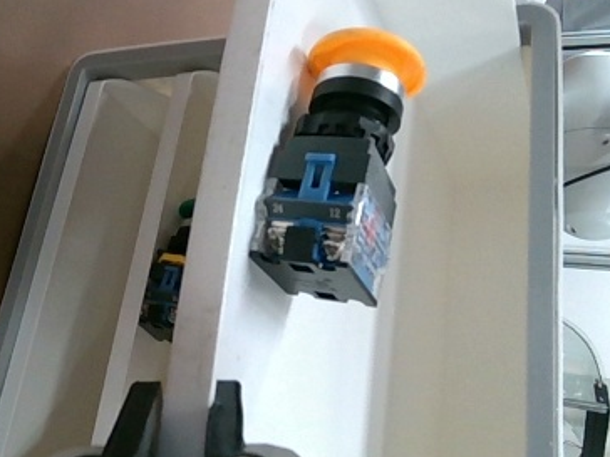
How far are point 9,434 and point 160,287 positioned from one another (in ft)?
0.38

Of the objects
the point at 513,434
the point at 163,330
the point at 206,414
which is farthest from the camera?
the point at 163,330

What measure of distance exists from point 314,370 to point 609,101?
765 millimetres

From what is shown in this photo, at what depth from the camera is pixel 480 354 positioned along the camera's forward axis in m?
0.29

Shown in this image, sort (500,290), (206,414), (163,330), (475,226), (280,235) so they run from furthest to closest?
(163,330), (475,226), (500,290), (280,235), (206,414)

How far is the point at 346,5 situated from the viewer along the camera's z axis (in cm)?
24.8

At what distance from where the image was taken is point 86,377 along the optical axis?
37.7 centimetres

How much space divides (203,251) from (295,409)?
86mm

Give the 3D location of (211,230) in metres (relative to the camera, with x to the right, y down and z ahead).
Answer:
(-0.023, 0.000, 0.160)

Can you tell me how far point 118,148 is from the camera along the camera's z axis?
408mm

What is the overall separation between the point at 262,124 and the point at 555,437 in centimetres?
16.8

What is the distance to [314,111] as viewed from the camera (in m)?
0.20

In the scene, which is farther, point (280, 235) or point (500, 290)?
point (500, 290)

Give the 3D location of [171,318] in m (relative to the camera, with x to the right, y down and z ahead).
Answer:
(-0.072, 0.048, 0.346)

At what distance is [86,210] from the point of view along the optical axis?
1.279ft

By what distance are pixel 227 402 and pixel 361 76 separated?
4.11 inches

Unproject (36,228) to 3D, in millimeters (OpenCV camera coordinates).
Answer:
(-159, 0, 370)

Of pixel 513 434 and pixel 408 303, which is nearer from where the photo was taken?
pixel 513 434

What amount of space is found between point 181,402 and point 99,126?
0.29 metres

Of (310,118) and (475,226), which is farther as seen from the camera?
(475,226)

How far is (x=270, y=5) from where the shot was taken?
6.96 inches

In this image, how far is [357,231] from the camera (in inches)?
7.06

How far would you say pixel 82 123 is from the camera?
0.40m
